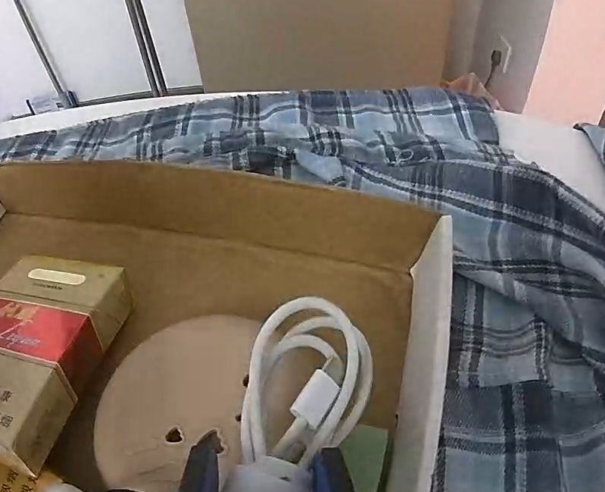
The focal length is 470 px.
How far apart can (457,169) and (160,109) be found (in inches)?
7.45

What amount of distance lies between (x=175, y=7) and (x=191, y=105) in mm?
1254

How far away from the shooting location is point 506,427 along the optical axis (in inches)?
6.20

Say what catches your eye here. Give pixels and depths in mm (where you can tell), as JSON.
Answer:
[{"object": "coiled white cable", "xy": [306, 365]}, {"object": "blue plaid shirt", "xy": [601, 328], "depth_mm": 166}]

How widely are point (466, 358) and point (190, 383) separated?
0.360 feet

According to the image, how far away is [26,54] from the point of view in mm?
1383

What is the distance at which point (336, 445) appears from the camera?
12.7 centimetres

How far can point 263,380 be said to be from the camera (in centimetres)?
13.3

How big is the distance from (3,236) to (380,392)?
21.3 centimetres

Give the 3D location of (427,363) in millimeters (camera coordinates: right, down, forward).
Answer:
(41, 36, 143)

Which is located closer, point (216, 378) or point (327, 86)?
point (216, 378)

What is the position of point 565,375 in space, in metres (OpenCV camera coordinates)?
(0.112, 0.048, 0.168)

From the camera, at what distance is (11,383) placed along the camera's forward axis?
0.130 m

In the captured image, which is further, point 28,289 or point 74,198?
point 74,198

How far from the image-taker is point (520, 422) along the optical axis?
6.17 inches

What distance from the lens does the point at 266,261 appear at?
0.675 feet

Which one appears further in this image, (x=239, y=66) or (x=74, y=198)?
(x=239, y=66)

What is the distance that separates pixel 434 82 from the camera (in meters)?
0.958
